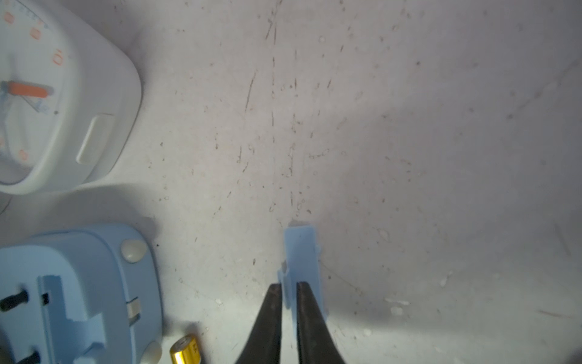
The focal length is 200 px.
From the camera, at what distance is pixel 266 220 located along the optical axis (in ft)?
0.373

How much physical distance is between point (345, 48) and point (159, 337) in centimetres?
18.9

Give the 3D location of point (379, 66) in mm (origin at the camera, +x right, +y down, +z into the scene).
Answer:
(45, -50, 99)

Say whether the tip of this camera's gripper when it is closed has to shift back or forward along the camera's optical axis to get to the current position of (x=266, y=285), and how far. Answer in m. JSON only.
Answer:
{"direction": "forward", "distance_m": 0.021}

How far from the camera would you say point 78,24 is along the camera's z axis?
3.77 inches

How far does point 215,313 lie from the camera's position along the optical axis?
12.4 cm

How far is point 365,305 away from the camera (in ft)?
0.345

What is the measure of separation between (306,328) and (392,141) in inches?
3.27

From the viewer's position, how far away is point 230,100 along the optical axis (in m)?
0.114

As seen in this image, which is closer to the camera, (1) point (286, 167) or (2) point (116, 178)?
(1) point (286, 167)

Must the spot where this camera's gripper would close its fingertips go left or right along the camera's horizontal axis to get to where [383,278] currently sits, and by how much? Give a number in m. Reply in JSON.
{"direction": "right", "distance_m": 0.048}

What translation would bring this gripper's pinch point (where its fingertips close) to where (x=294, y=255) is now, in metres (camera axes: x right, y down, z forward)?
(0.003, -0.012, 0.015)

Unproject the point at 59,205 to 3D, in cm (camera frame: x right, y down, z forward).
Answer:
(-16.2, 1.8, 14.4)

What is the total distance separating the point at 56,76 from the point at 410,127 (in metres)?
0.167

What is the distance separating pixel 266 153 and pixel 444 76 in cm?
9.1

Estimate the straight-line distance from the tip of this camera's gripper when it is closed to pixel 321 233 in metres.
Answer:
0.032

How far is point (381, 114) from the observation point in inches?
3.92

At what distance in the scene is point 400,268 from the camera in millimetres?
101

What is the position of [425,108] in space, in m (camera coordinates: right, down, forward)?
(0.065, -0.030, 0.095)

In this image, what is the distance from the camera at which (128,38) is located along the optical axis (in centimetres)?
12.7

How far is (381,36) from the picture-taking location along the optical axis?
3.86 inches

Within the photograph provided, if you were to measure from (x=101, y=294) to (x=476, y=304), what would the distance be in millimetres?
179

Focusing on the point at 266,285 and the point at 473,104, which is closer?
the point at 473,104

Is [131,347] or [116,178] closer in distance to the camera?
[131,347]
